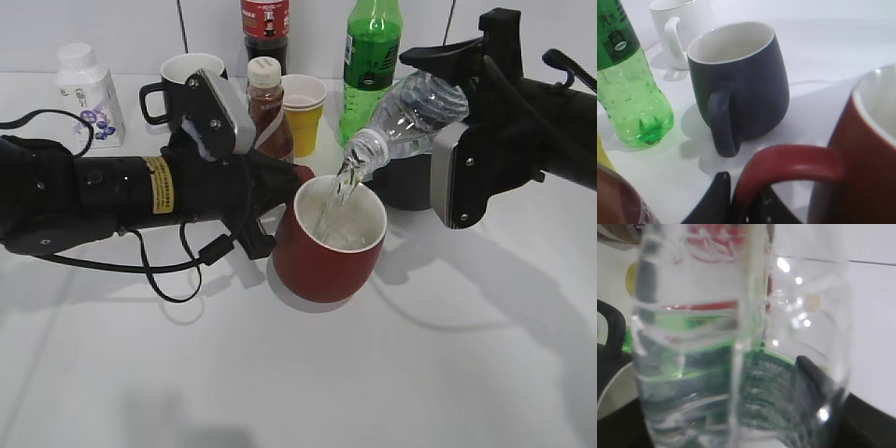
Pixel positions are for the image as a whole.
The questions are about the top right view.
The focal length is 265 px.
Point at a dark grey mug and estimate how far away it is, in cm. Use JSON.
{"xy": [738, 82], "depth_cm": 20.6}
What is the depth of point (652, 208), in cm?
21.9
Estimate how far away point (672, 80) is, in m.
0.380
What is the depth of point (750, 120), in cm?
22.6
